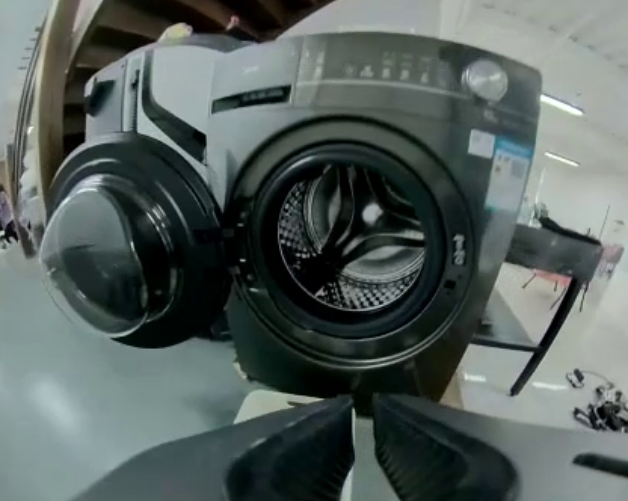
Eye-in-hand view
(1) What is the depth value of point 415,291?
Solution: 387 mm
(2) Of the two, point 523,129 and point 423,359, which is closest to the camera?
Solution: point 523,129
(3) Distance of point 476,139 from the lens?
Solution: 270 mm
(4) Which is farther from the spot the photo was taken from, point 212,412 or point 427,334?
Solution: point 212,412
